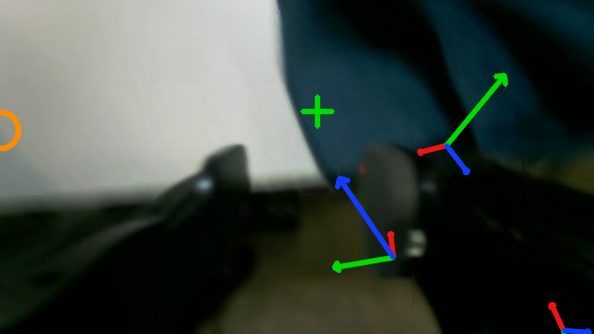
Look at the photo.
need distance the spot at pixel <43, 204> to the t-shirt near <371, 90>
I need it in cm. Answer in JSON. {"estimate_cm": 20.2}
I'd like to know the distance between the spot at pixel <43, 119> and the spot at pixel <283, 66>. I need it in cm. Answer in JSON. {"estimate_cm": 14.6}
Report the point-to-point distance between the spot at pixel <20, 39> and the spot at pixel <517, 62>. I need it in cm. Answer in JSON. {"estimate_cm": 25.3}
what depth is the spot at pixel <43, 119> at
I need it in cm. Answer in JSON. {"estimate_cm": 18.4}
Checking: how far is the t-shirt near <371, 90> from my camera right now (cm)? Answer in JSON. {"estimate_cm": 12.7}
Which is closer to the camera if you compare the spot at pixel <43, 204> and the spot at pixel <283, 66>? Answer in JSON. {"estimate": "spot at pixel <283, 66>"}
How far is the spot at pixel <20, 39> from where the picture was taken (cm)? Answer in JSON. {"estimate_cm": 18.1}
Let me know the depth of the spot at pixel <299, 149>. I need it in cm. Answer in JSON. {"estimate_cm": 15.5}
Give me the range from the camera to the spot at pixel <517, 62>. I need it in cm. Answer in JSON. {"estimate_cm": 12.8}
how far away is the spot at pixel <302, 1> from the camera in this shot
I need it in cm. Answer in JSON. {"estimate_cm": 13.3}
